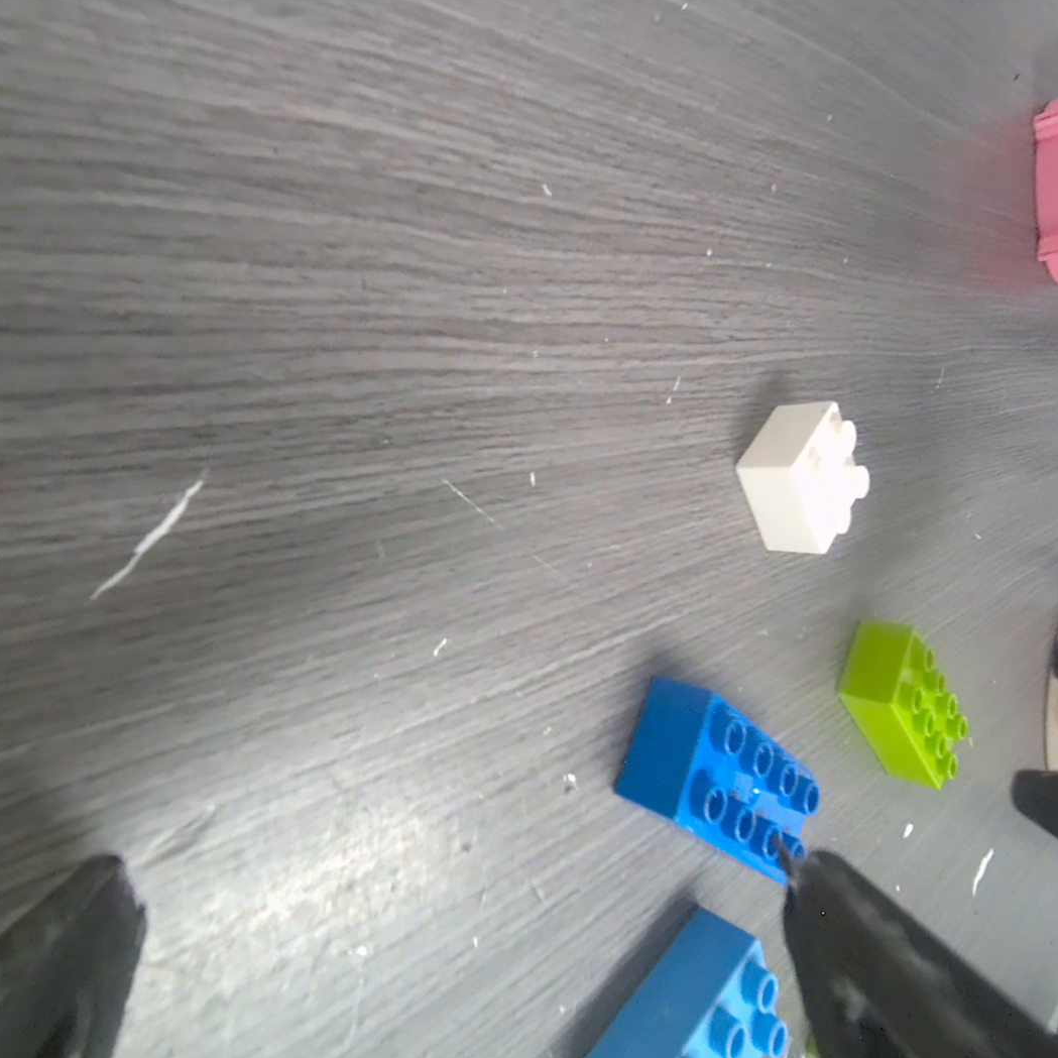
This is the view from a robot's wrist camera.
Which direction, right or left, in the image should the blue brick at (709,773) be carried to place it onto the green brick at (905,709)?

Right.

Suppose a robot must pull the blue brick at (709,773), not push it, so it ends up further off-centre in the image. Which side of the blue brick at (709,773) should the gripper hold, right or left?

Right.

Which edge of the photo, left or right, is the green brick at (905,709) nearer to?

Right.

